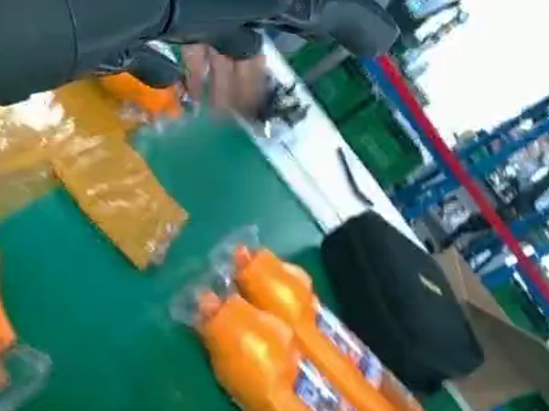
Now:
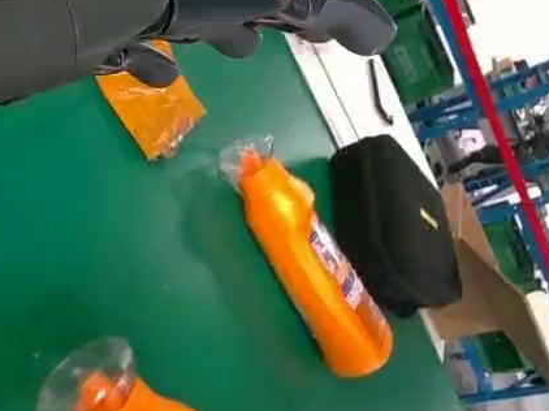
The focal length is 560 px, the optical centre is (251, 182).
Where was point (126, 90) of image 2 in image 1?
[107, 205]
